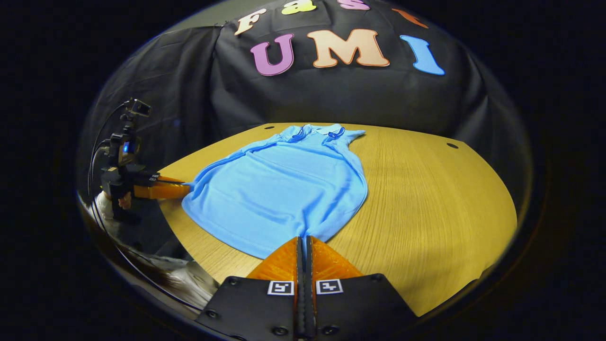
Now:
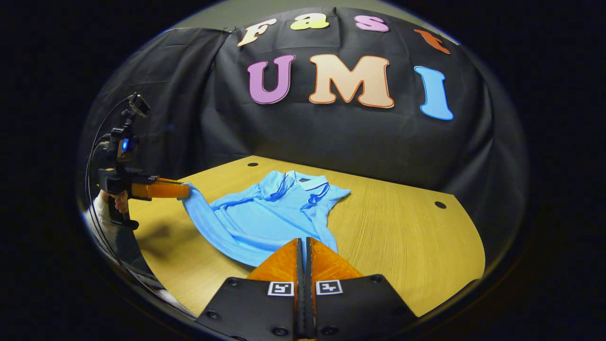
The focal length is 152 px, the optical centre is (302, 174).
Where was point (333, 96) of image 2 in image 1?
[334, 61]
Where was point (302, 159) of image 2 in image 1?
[316, 118]
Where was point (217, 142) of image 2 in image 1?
[231, 117]
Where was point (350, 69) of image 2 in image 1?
[344, 39]
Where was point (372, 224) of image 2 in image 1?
[391, 151]
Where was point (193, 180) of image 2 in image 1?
[211, 148]
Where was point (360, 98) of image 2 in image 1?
[358, 60]
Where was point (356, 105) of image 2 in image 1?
[356, 66]
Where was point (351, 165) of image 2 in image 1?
[362, 118]
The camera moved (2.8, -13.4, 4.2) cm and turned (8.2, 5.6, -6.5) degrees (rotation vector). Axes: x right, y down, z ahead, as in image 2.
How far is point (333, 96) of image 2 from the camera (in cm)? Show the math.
Match in image 1: (334, 61)
Lens distortion: too large to triangulate
Estimated depth ≈ 55.8 cm
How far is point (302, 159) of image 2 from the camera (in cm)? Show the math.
Match in image 1: (316, 118)
Lens distortion: too large to triangulate
Estimated depth ≈ 74.2 cm
